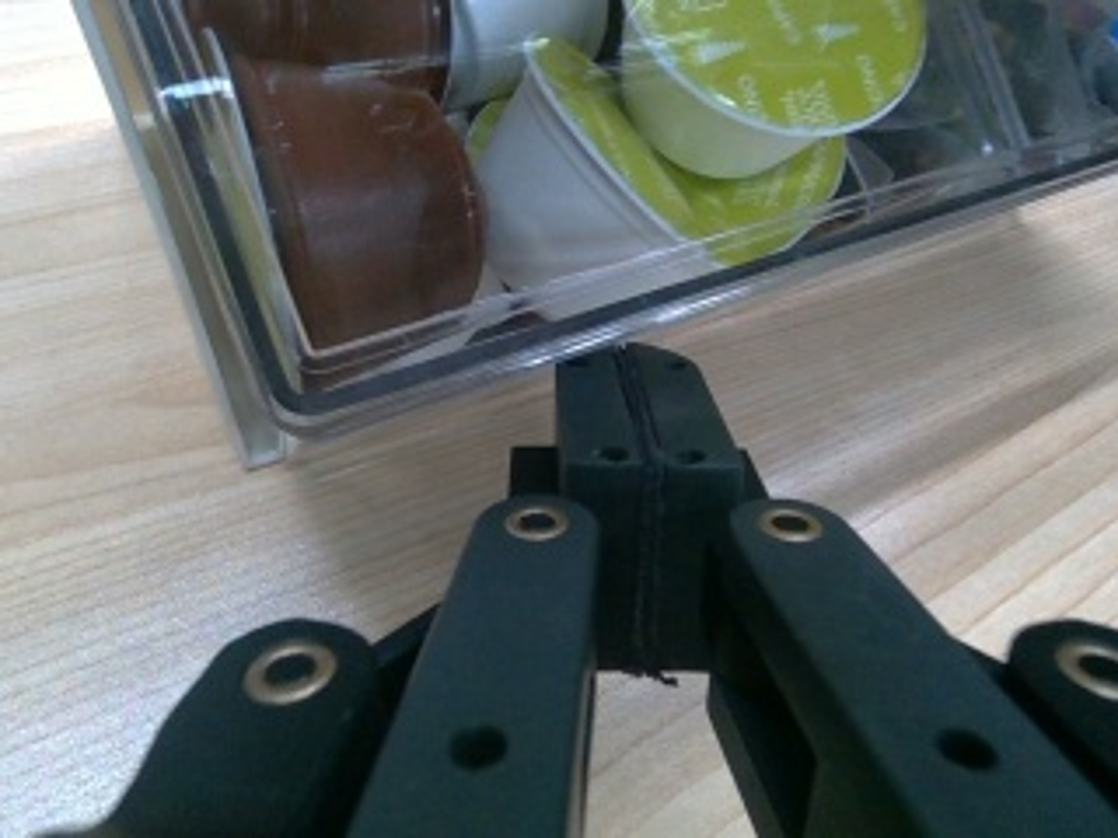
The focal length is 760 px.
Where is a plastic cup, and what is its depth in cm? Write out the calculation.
Position in the image: (752, 78)
Edges: (623, 89), (906, 89)
Size in the image = 906 - 623 = 283 px
Real size: about 4.6 cm
Distance from the camera = focal length * real size / size in the image = 760 * 4.6 / 283 = 12.4 cm
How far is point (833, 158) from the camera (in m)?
0.134
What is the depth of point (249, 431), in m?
0.155
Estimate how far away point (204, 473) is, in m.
0.161
